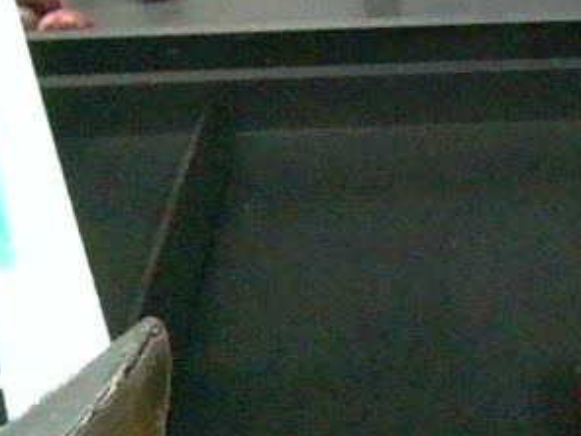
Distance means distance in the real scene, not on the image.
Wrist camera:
**Question:** How far does the point at (436,370) sit from the point at (218,152)?
**Answer:** Approx. 14.4 inches.

**Question:** The point at (436,332) from the point at (411,383), distance?
**Answer:** Approx. 2.3 inches.

**Question:** Check which of the point at (499,366) and the point at (218,152) is farther from the camera.
**Answer:** The point at (218,152).

